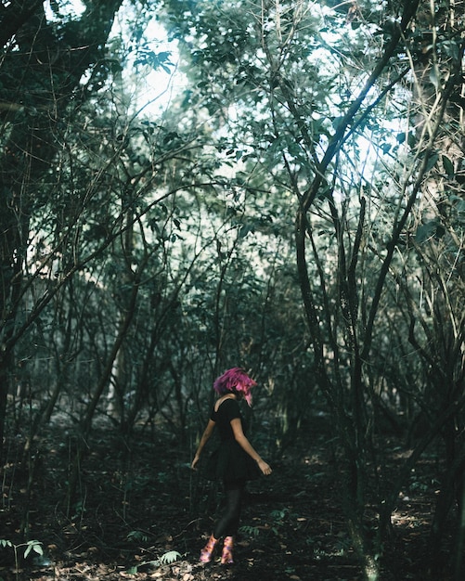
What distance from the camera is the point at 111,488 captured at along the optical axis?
21.6 ft

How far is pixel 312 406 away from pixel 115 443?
4013 millimetres

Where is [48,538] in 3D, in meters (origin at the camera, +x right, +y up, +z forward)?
(-1.50, -2.03, 4.88)

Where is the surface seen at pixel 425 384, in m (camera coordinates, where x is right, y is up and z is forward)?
(3.00, -1.46, 9.27)

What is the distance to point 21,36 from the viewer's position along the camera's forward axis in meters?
5.14

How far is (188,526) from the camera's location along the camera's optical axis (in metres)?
5.47

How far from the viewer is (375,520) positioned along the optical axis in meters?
5.75

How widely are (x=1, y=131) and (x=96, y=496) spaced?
12.2 feet

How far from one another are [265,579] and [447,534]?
174 cm

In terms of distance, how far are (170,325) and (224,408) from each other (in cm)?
338

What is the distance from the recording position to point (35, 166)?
221 inches

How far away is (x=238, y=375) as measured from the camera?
487cm

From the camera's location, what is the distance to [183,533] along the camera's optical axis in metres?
5.29

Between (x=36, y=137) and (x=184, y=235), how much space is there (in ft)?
18.5

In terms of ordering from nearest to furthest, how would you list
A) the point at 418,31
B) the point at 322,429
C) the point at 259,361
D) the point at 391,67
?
the point at 418,31
the point at 391,67
the point at 259,361
the point at 322,429

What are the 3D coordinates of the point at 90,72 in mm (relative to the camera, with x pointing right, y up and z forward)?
(-1404, 2151, 5902)

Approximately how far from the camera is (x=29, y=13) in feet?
13.6

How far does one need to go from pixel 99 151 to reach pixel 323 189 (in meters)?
2.41

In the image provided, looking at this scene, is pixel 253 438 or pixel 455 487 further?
pixel 253 438

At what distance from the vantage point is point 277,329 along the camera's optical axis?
29.4 feet

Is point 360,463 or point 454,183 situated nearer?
point 360,463

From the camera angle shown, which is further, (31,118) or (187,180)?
(187,180)

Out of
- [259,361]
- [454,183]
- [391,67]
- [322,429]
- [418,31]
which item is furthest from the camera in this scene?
[322,429]
